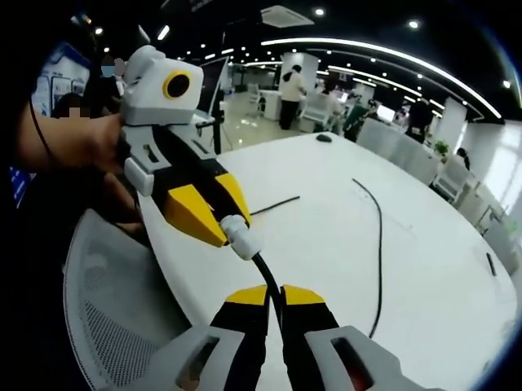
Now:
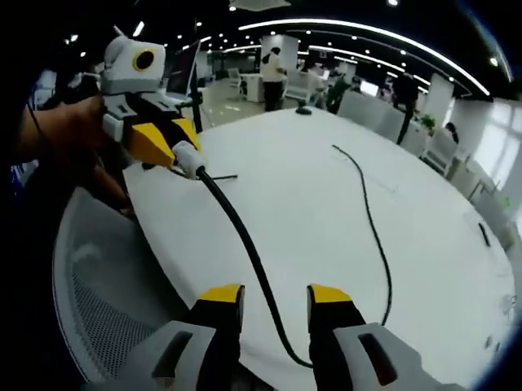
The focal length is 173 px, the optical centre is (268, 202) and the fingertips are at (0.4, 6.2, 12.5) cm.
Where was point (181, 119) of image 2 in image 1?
[224, 174]
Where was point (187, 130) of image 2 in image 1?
[234, 194]
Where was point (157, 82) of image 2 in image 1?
[191, 113]
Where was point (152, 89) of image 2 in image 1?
[184, 121]
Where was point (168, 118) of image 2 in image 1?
[211, 175]
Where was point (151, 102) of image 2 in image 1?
[185, 141]
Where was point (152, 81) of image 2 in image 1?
[185, 112]
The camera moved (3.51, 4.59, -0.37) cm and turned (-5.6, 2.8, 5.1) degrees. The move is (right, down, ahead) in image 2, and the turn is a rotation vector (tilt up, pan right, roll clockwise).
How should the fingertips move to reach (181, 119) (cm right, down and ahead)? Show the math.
Same point in image 1: (224, 174)
Lens distortion: too large to triangulate
Estimated depth ≈ 14.2 cm
Right of the camera ≈ -8.7 cm
Down from the camera ≈ -8.3 cm
Offset = (right, down, depth) − fingertips = (-8.7, -8.3, 14.2) − (0.4, 6.2, 12.5) = (-9.1, -14.5, 1.7) cm
Between the fingers? no
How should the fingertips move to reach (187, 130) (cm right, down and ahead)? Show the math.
Same point in image 1: (234, 194)
Lens distortion: too large to triangulate
Estimated depth ≈ 13.3 cm
Right of the camera ≈ -7.3 cm
Down from the camera ≈ -6.4 cm
Offset = (right, down, depth) − fingertips = (-7.3, -6.4, 13.3) − (0.4, 6.2, 12.5) = (-7.7, -12.6, 0.8) cm
Between the fingers? no
